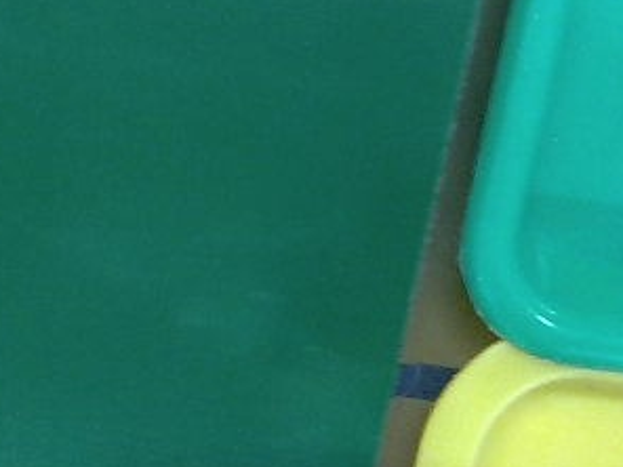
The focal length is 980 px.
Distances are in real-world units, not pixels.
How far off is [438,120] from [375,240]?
0.078ft

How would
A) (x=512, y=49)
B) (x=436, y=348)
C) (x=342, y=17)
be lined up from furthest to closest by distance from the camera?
(x=436, y=348) > (x=512, y=49) > (x=342, y=17)

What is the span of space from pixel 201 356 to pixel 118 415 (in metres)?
0.019

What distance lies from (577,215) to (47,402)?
137 mm

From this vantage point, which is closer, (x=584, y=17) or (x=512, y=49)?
(x=512, y=49)

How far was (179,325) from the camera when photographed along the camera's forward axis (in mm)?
175

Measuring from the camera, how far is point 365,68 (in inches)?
6.58

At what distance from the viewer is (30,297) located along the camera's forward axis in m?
0.172

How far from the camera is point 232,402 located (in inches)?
7.08

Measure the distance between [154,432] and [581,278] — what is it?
0.113 m

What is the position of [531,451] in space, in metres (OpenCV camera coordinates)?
(0.058, 0.058, 0.264)

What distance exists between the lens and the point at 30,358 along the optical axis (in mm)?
174

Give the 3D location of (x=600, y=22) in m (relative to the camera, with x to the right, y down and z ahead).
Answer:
(0.069, -0.050, 0.235)

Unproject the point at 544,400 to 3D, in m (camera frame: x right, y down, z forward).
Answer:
(0.061, 0.044, 0.261)

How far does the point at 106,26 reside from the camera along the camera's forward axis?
16.2 centimetres

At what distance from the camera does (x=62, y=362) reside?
17.5 centimetres

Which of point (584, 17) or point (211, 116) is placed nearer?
point (211, 116)

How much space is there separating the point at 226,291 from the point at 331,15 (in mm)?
52

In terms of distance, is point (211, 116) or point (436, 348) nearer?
point (211, 116)

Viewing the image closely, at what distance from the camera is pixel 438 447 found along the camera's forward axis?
9.05 inches

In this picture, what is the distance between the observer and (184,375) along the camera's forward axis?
0.178m

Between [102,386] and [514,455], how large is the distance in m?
0.130

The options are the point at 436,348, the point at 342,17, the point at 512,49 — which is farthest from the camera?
the point at 436,348
